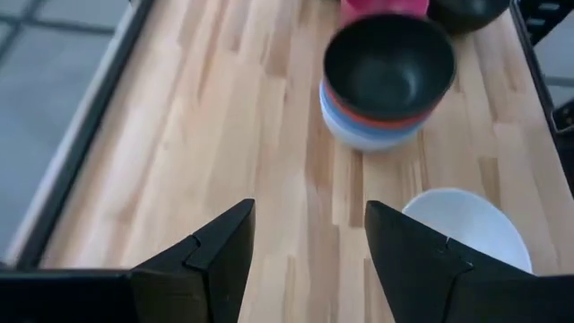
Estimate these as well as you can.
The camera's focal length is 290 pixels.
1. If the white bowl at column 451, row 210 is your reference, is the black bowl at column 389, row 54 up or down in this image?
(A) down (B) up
B
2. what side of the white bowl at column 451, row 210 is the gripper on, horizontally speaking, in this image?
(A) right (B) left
B
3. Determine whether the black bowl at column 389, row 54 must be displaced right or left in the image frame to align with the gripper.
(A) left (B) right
A
